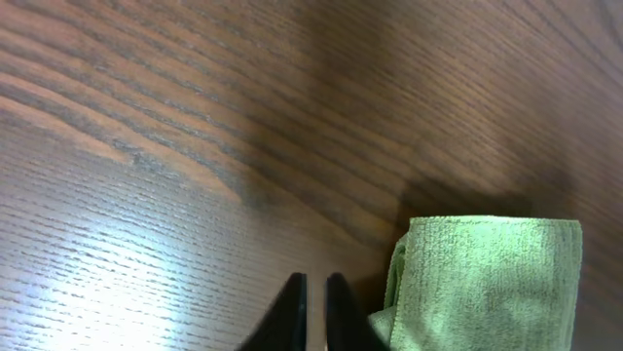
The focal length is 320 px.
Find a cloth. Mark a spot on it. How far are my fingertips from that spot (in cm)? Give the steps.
Where the fingertips would meet: at (310, 288), depth: about 9.5 cm
Cloth: at (481, 292), depth: about 18.6 cm
Forward = object depth - fingertip depth = 18.6 - 9.5 = 9.1 cm
Right of the fingertips: about 10.0 cm
Down from the fingertips: about 3.5 cm
Total distance = sqrt(forward^2 + right^2 + down^2) = sqrt(9.1^2 + 10.0^2 + 3.5^2) = 14.0 cm
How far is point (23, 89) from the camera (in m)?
0.148
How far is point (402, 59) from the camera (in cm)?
20.3
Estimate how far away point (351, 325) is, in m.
0.063
